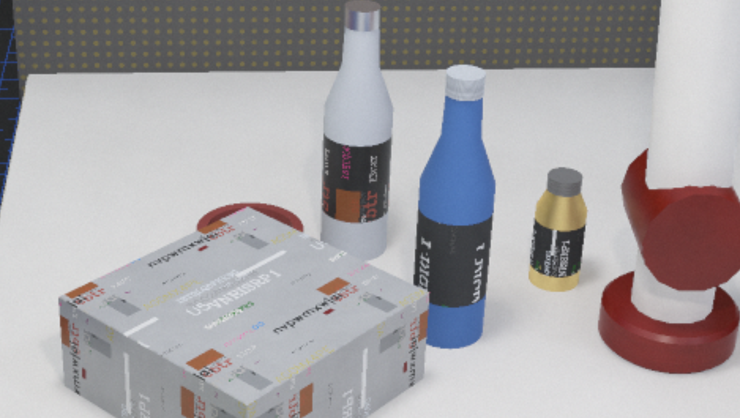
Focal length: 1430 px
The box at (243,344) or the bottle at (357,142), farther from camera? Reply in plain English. The bottle, by depth.
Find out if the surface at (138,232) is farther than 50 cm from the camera Yes.
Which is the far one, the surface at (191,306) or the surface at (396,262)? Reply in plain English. The surface at (396,262), I'd say.
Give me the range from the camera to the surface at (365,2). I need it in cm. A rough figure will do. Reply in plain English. Depth: 120 cm.
